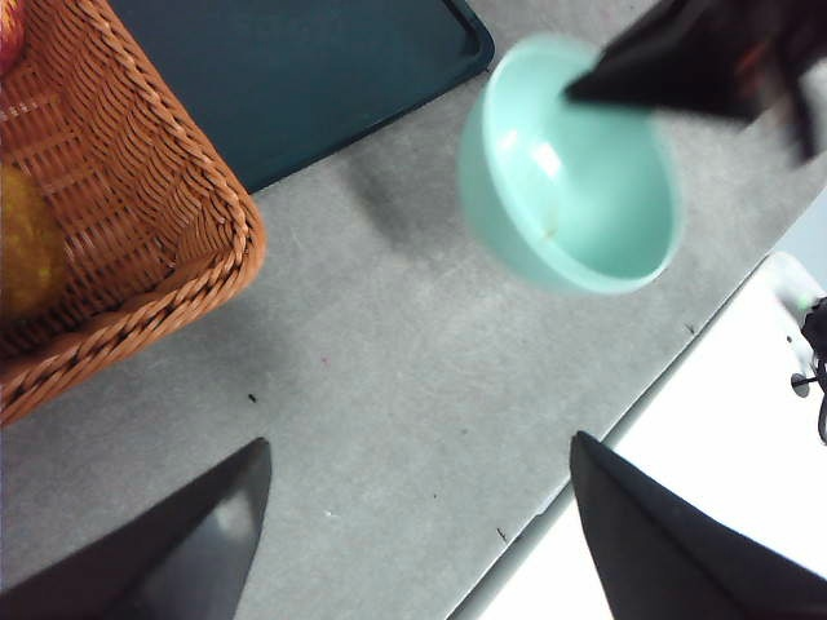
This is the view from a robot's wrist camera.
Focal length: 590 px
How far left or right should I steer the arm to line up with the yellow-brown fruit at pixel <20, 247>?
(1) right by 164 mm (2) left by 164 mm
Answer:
2
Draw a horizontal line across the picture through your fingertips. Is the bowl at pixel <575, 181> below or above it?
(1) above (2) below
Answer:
1
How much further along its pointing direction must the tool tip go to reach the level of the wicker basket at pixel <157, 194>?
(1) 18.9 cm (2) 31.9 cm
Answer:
1
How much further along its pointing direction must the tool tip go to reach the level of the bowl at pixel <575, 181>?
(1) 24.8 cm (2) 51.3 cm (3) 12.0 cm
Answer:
1
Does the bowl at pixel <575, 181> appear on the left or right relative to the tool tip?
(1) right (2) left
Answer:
1
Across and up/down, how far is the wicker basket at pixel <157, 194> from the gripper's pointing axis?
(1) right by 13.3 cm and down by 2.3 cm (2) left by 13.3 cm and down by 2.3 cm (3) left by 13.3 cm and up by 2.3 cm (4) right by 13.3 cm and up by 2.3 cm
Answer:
3
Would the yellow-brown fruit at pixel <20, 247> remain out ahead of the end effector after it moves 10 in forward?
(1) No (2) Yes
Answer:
1
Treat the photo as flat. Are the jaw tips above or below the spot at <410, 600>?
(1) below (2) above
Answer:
2
